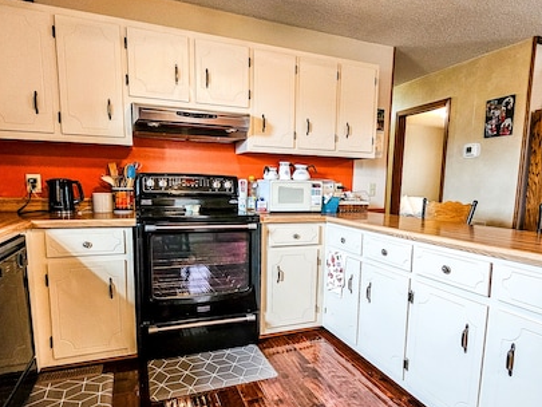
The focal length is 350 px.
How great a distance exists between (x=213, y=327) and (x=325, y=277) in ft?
2.91

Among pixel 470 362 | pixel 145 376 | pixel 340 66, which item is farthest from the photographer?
pixel 340 66

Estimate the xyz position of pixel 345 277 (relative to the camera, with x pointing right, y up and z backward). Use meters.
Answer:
(0.51, -0.51, -2.32)

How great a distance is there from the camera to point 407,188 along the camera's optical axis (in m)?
6.27

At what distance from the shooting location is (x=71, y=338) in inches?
78.9

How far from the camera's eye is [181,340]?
7.19 ft

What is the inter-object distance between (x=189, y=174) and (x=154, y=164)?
491 millimetres

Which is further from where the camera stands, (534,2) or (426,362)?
(534,2)

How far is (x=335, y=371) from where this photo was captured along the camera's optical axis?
80.5 inches

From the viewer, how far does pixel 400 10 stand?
2.70m

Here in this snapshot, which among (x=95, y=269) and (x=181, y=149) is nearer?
(x=95, y=269)

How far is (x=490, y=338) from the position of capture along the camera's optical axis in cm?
136

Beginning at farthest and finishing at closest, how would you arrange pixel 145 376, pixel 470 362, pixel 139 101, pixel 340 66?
1. pixel 340 66
2. pixel 139 101
3. pixel 145 376
4. pixel 470 362

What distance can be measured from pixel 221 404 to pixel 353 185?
229 centimetres

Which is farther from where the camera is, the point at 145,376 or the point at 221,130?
the point at 221,130

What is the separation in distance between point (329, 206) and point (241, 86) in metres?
1.14

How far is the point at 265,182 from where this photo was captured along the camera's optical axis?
2.63 m

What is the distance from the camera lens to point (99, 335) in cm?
205

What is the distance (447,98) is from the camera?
398 cm

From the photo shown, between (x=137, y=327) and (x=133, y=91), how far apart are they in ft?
5.00

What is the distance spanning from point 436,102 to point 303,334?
314 centimetres

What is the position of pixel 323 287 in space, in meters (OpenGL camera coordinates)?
(0.40, -0.65, -2.60)

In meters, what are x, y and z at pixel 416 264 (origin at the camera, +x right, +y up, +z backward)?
(0.74, -0.32, -1.74)
